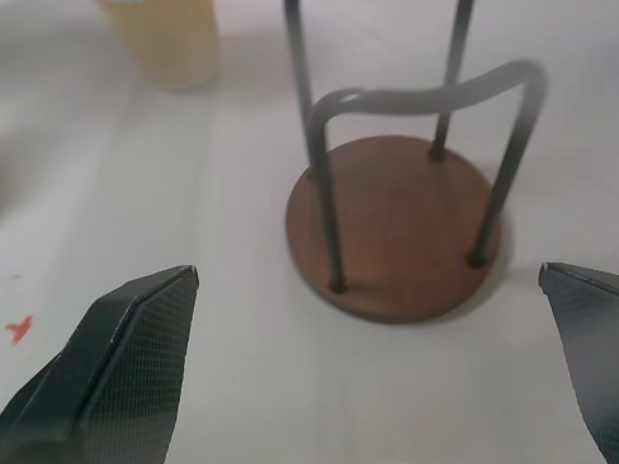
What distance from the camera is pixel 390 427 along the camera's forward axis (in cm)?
19.9

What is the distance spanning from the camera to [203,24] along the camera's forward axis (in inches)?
11.48

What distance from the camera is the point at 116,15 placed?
271 mm

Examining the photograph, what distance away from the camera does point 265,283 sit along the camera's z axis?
0.783ft

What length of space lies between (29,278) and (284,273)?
0.416ft

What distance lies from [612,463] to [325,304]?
0.525 ft

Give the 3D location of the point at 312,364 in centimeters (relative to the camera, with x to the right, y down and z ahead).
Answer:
(0.2, 5.8, 21.7)

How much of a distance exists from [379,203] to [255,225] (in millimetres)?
64

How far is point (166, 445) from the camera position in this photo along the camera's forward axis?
80 millimetres

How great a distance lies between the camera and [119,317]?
0.072 m

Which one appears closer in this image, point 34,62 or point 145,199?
point 145,199

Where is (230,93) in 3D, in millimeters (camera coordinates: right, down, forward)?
(-48, -85, 308)

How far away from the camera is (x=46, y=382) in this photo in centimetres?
6.3

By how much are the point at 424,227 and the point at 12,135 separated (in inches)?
9.85

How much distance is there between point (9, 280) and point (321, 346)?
15.9 centimetres

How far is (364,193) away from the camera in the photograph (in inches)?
10.02

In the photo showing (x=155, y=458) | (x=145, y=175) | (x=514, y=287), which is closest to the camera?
(x=155, y=458)

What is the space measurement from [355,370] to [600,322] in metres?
0.144

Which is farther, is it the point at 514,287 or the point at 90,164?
the point at 90,164

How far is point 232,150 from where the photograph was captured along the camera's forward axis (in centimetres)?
28.4

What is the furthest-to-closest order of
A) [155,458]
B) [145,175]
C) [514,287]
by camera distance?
[145,175]
[514,287]
[155,458]

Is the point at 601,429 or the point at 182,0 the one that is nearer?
the point at 601,429

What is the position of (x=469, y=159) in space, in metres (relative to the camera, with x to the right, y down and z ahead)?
(0.086, -0.039, 0.265)
